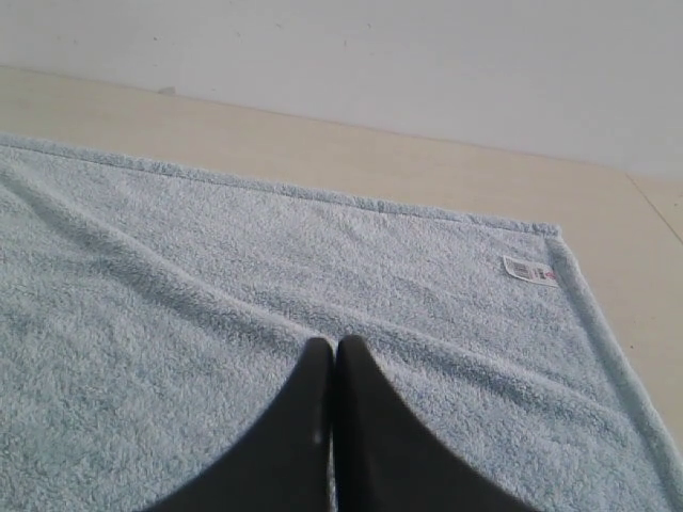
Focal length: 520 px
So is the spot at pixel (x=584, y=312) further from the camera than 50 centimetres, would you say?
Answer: no
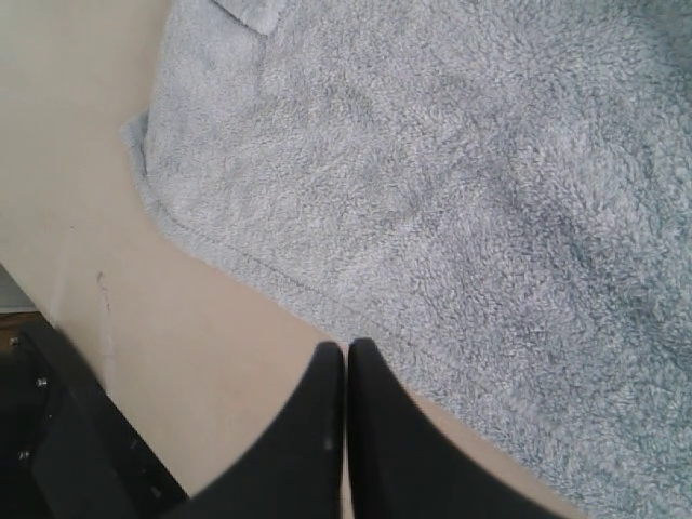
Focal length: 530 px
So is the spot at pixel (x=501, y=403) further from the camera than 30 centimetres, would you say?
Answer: no
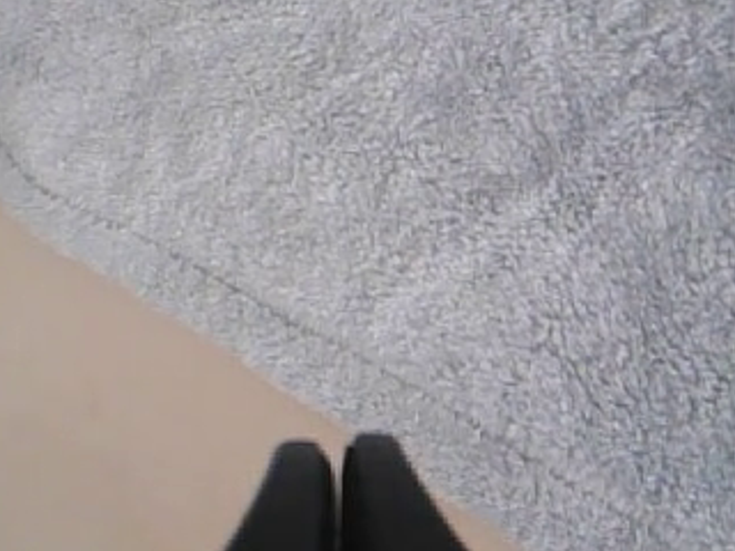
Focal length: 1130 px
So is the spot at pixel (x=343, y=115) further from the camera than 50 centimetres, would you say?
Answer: no
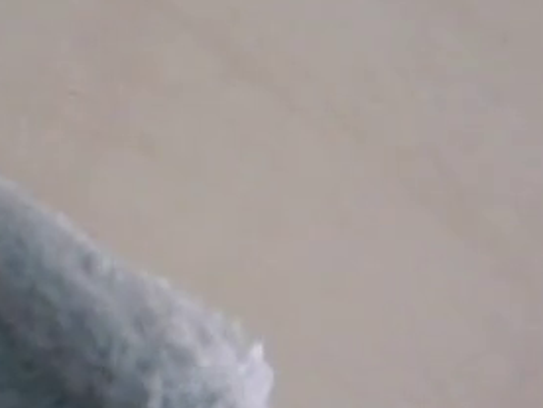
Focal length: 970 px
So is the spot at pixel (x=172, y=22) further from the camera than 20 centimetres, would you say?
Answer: yes
